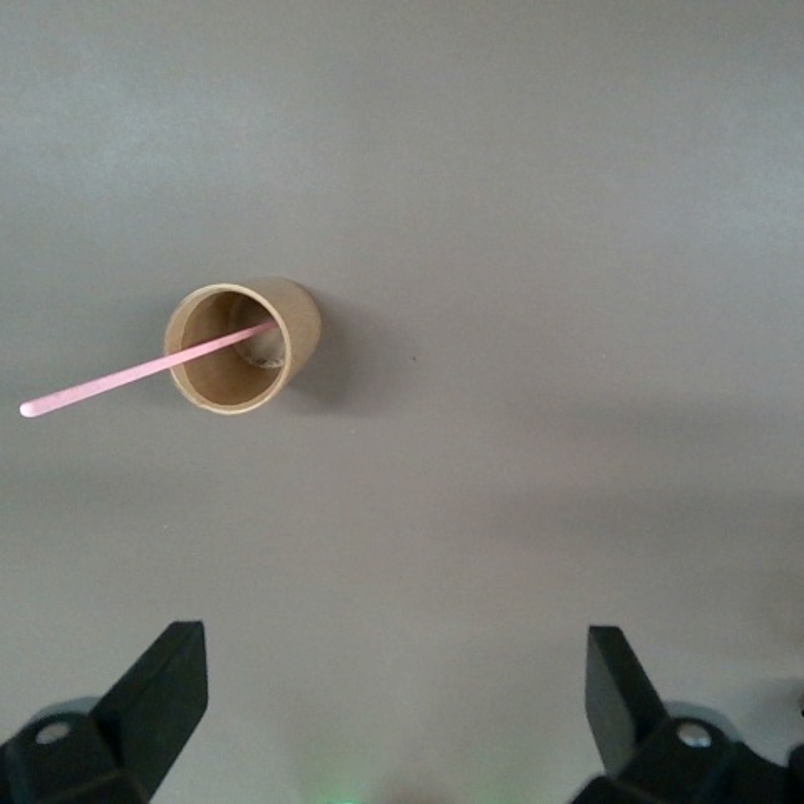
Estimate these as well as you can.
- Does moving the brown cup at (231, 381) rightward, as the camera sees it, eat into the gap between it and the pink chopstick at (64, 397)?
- No.
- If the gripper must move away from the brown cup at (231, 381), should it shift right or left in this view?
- Right.
